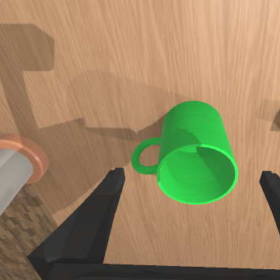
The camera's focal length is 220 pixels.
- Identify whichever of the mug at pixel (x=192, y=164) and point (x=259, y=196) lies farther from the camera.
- point (x=259, y=196)
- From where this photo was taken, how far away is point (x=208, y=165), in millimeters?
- about 298 mm
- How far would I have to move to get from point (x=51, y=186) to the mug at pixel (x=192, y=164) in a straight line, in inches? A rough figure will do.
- about 10 in
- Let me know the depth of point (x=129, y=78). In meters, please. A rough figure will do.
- about 0.29 m
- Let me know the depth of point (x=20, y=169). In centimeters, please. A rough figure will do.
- about 35 cm
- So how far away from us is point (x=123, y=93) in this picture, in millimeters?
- about 303 mm
